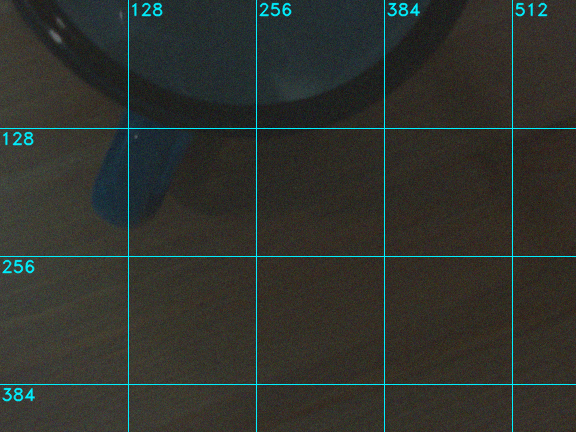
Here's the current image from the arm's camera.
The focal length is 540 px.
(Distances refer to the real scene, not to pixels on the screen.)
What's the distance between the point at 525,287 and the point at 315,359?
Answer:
Roughly 7.7 centimeters.
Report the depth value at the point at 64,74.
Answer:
Close to 16.9 centimeters.
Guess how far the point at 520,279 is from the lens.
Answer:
18.9 centimeters from the camera.
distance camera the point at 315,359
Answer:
Its depth is about 18.3 centimeters.
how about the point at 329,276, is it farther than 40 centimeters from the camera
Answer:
No
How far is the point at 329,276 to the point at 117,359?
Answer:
About 7.3 centimeters.
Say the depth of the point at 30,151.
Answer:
Maybe 16.9 centimeters.
